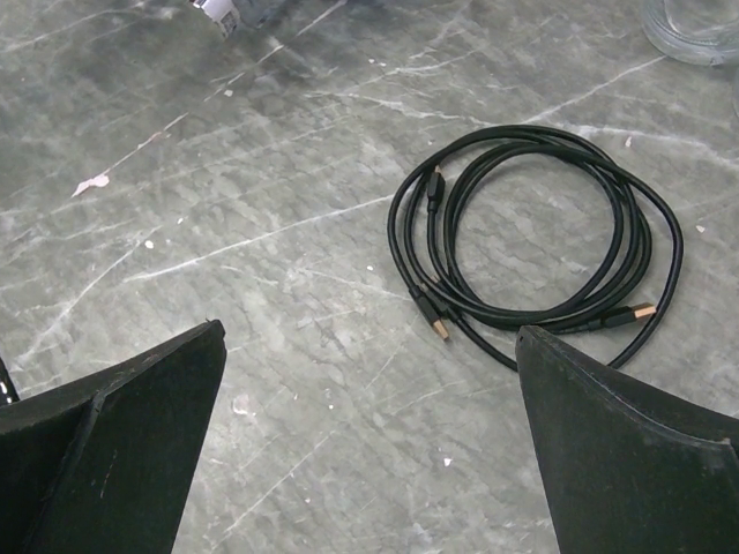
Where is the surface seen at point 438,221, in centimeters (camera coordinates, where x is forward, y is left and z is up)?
(34.8, -4.8, 3.9)

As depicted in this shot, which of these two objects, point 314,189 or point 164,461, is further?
point 314,189

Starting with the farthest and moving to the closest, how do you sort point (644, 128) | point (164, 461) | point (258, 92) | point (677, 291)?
point (258, 92) > point (644, 128) > point (677, 291) > point (164, 461)

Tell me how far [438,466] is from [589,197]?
20.4cm

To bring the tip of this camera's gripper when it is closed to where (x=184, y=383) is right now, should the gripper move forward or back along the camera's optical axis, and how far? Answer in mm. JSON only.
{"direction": "back", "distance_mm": 27}

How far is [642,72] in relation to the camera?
0.361m

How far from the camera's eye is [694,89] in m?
0.350

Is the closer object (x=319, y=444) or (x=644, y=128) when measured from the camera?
(x=319, y=444)

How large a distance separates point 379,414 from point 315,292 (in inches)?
3.68

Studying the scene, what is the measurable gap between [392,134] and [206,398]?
287 mm

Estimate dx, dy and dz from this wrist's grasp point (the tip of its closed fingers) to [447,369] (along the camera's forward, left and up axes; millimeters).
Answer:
(166, -50, -41)

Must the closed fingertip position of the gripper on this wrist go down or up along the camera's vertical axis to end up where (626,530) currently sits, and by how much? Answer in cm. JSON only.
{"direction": "down", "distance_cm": 2.3}

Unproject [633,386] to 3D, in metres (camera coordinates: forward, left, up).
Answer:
(0.094, -0.051, -0.021)

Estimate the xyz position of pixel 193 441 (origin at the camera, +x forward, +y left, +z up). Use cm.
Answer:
(12.8, 4.4, -4.2)

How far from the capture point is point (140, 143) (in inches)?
16.49

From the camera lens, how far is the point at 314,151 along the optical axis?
1.269 ft

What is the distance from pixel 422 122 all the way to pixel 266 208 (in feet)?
0.441

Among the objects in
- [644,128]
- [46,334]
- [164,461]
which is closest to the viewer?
[164,461]

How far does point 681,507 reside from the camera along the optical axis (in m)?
0.064

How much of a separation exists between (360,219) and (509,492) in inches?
7.93

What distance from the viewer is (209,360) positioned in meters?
0.140

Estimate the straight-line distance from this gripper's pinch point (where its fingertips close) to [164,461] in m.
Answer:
0.063

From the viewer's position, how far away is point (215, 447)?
0.325 m

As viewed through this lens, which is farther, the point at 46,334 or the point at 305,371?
the point at 46,334

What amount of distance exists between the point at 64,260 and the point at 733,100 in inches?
19.96

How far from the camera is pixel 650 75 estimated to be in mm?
359

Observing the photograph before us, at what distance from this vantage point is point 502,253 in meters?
0.334
